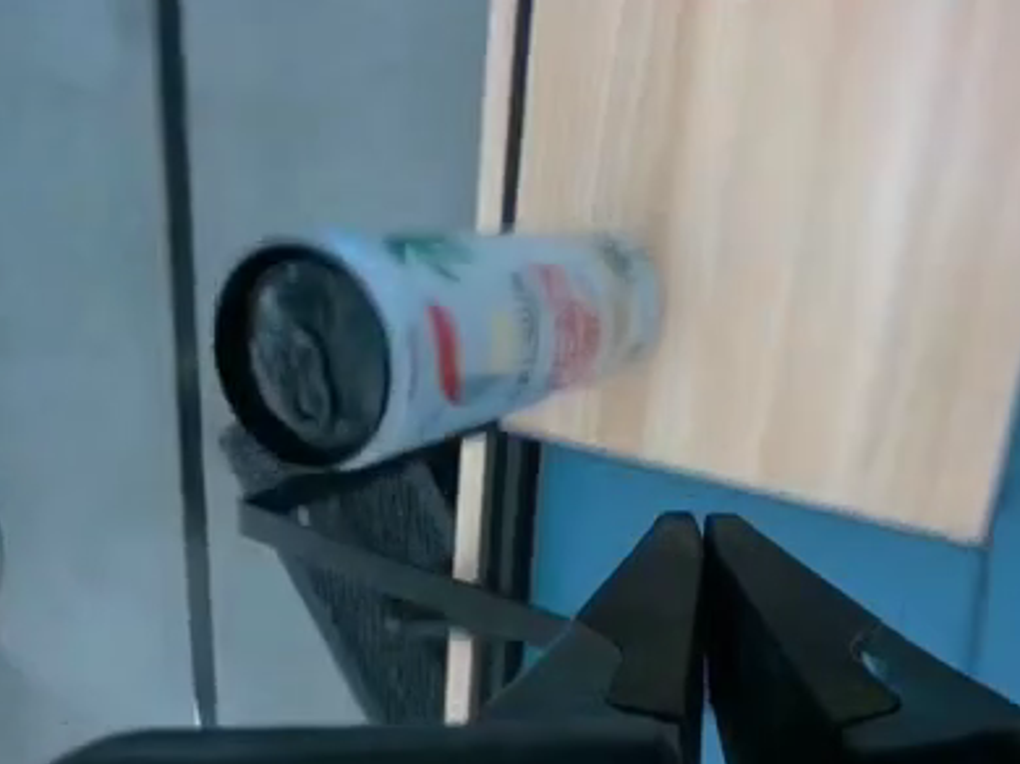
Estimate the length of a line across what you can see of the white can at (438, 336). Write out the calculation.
Real span ~ 5.0 cm
Edges: (438, 234), (438, 440)
Span in pixels = 440 - 234 = 206 px
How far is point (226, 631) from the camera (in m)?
1.732
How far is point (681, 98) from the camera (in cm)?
29.5
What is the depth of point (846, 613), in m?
0.076
